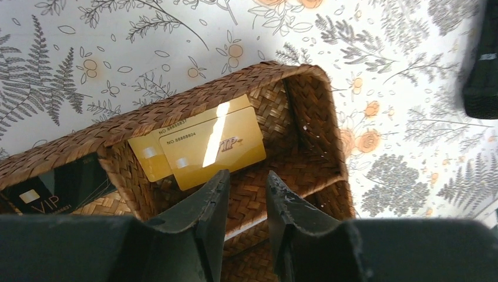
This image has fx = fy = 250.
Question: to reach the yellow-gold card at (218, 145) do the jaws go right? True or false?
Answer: false

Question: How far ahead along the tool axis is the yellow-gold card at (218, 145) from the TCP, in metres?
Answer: Looks like 0.06 m.

